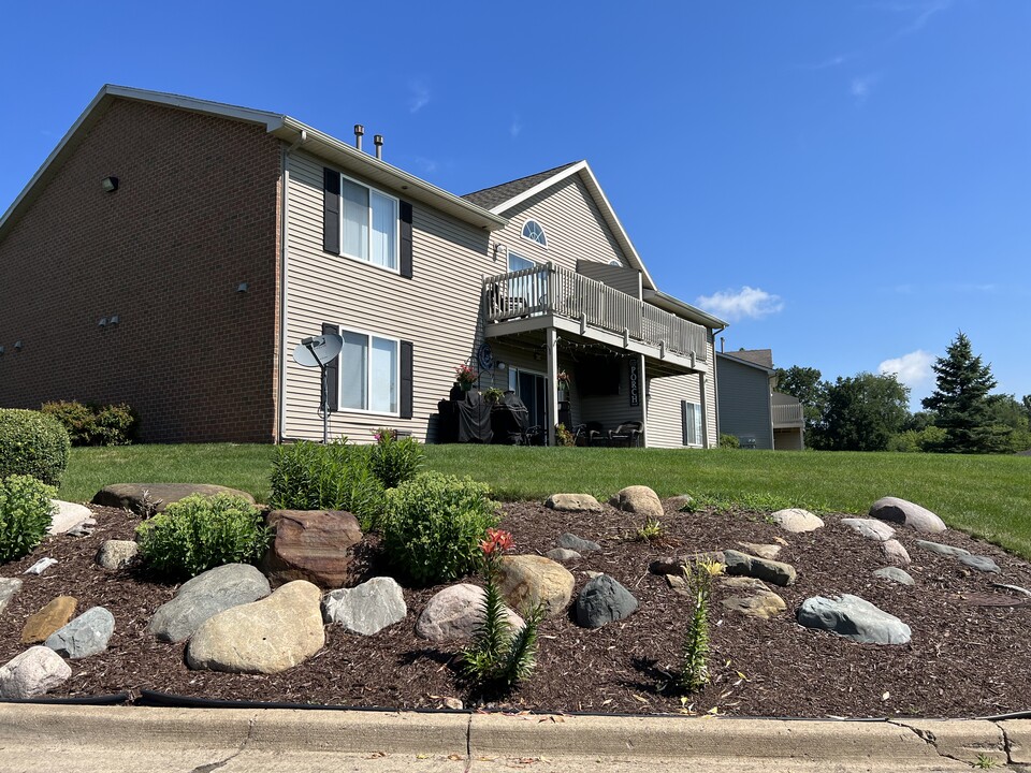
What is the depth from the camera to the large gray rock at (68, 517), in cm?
602.0
